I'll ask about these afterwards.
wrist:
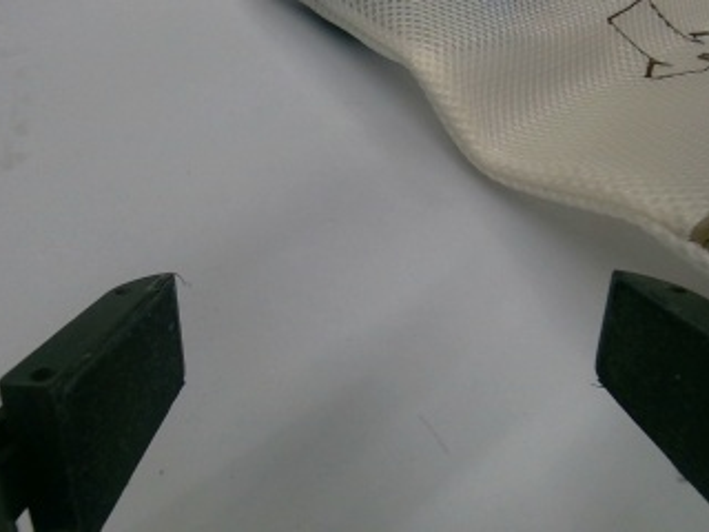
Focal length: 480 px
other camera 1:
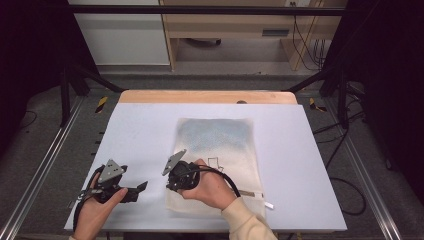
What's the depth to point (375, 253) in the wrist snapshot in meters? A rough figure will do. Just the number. 0.18
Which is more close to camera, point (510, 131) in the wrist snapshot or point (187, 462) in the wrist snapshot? point (187, 462) in the wrist snapshot
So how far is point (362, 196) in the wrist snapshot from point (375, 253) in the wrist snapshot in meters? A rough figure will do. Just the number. 0.03
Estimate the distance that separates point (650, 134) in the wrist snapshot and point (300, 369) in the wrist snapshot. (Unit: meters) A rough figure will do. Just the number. 0.18
